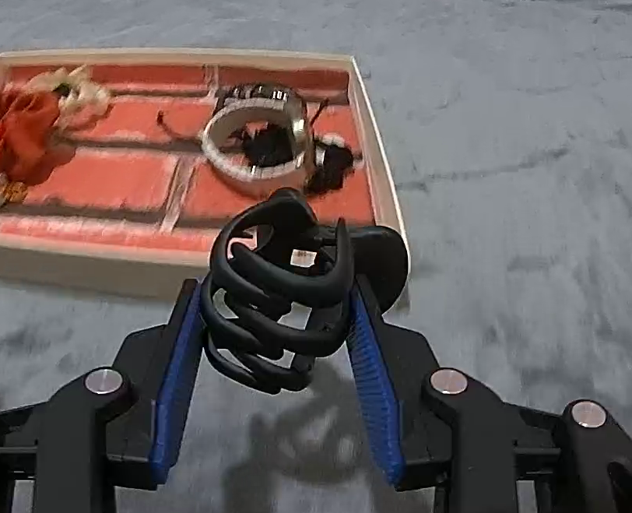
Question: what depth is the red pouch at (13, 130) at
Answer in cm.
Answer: 25.0cm

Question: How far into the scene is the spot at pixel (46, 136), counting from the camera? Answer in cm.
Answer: 27.4cm

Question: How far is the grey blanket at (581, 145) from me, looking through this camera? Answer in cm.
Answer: 34.5cm

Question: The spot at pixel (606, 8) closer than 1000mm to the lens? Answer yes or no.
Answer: yes

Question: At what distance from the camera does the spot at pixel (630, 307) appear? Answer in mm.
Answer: 234mm

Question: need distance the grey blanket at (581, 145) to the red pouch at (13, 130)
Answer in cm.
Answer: 42.0cm

